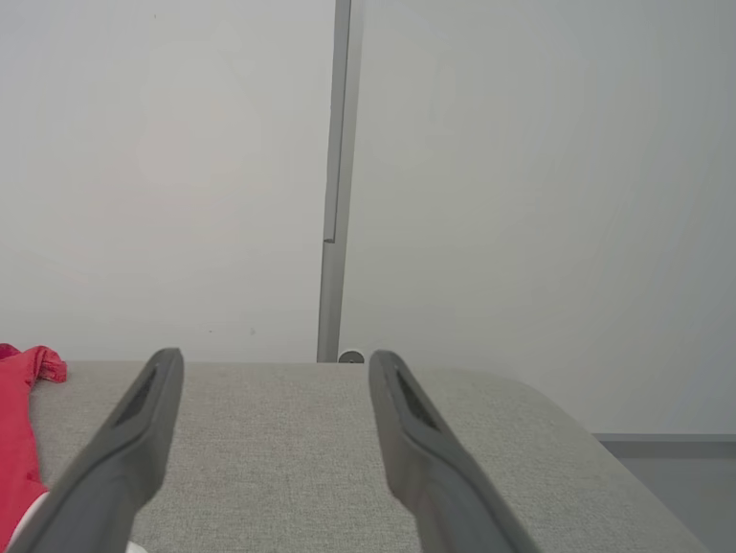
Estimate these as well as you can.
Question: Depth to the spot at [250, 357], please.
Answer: 71 centimeters

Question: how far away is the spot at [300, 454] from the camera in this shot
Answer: 35 centimeters

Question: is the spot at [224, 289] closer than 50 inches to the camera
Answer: yes

